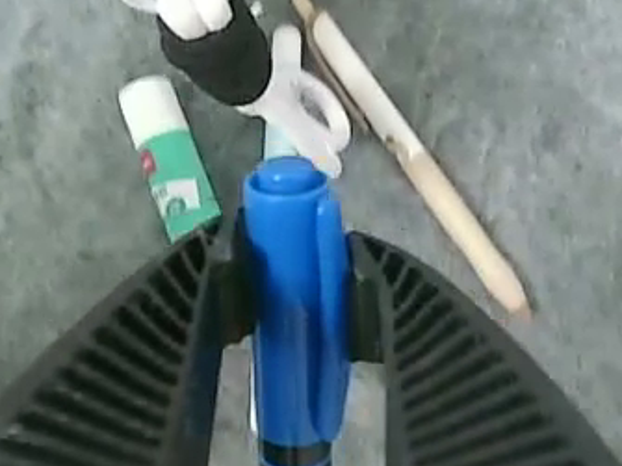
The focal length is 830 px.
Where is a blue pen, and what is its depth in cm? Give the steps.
Pixel: (290, 208)
Endpoints: (254, 360), (347, 354)
Span in pixels = √((347 - 254)² + (360 - 354)²) = 93 px
Actual span ≈ 1.4 cm
Distance = focal length · actual span / span in pixels = 830 · 1.4 / 93 = 12.5 cm
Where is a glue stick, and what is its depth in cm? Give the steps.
Pixel: (175, 171)
Endpoints: (142, 165), (194, 145)
Span in pixels = √((194 - 142)² + (165 - 145)²) = 56 px
Actual span ≈ 2.0 cm
Distance = focal length · actual span / span in pixels = 830 · 2.0 / 56 = 29.6 cm
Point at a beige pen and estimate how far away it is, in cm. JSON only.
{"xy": [372, 101], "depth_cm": 30.8}
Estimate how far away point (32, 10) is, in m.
0.339
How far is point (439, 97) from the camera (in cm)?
31.8
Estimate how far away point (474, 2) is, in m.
0.335
